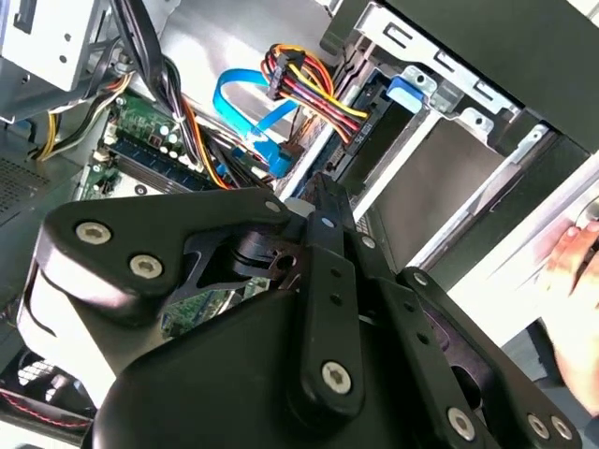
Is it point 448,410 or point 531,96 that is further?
point 531,96

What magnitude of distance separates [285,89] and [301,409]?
0.487 ft

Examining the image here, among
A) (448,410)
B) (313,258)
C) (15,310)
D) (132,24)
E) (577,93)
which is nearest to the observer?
(448,410)

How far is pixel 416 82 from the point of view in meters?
0.166

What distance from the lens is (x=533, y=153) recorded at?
0.556ft

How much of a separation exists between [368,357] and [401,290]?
25 mm

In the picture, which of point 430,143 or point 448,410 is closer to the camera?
point 448,410

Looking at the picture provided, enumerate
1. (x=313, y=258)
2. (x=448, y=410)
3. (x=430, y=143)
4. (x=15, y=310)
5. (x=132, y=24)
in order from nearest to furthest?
(x=448, y=410)
(x=313, y=258)
(x=132, y=24)
(x=430, y=143)
(x=15, y=310)

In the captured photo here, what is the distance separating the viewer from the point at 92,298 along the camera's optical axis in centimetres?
7.0

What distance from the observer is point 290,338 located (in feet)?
0.260

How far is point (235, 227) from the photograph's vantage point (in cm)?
10.3

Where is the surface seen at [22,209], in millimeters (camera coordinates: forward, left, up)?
(284, 213, 10)

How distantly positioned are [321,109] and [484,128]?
3.07 inches

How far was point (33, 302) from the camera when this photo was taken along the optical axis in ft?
0.263

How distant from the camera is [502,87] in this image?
0.153m

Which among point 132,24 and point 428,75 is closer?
point 428,75

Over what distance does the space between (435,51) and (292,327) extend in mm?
129

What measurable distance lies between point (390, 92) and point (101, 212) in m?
0.132

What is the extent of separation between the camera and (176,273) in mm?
76

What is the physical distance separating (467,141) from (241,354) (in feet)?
0.762

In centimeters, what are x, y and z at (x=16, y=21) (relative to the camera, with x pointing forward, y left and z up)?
(15.7, 12.0, 8.5)

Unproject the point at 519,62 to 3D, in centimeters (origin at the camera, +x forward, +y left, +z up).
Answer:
(14.7, -8.9, 6.4)

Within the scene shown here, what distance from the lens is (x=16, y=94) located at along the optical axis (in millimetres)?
193
